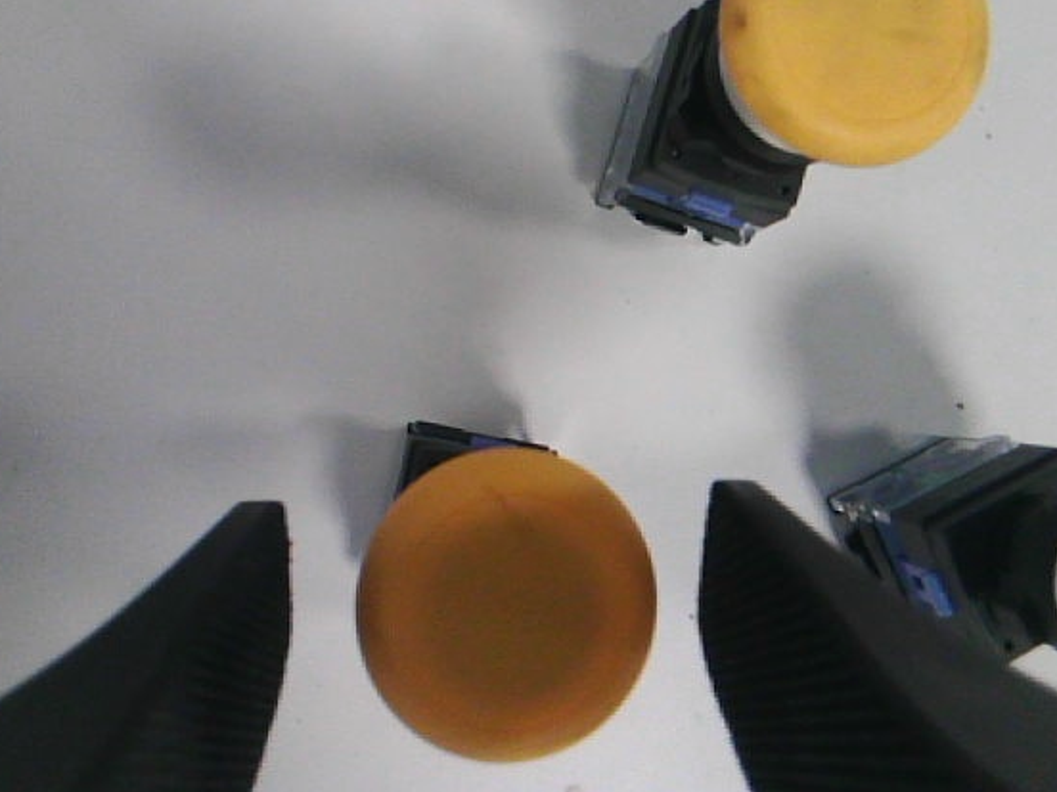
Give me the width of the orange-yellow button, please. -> 1.6in
